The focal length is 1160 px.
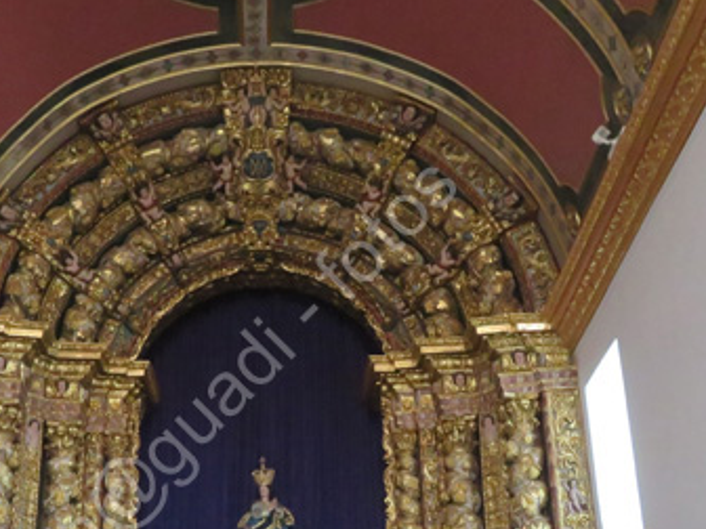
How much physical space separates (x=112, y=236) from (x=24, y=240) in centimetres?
97

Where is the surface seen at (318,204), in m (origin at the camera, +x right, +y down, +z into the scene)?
(-0.36, -0.59, 11.83)

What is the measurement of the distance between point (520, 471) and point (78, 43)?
5.39 metres

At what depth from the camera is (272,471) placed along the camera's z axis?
1168 centimetres

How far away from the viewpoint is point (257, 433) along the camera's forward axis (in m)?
12.0

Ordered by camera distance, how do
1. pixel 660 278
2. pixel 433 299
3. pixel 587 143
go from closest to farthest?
pixel 660 278 → pixel 587 143 → pixel 433 299

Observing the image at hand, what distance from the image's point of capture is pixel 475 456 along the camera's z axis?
10.9 m

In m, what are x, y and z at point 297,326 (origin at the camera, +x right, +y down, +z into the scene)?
(-0.61, 0.68, 12.58)

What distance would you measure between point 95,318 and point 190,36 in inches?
111

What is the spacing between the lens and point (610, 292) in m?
9.43

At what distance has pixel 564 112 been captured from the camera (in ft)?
32.4

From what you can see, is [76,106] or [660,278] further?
[76,106]

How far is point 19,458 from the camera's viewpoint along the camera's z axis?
33.2ft

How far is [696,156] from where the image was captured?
7586mm

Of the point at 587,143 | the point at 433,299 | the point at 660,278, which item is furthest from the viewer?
the point at 433,299

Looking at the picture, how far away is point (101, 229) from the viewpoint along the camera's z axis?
11421mm

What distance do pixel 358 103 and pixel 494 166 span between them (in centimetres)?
145

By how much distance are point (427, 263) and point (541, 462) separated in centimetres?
243

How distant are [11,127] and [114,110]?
1.13m

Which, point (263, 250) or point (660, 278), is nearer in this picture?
point (660, 278)

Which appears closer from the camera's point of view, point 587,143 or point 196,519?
point 587,143

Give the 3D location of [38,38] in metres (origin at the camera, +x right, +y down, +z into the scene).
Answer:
(-2.69, -1.92, 9.95)

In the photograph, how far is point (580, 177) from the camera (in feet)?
32.6
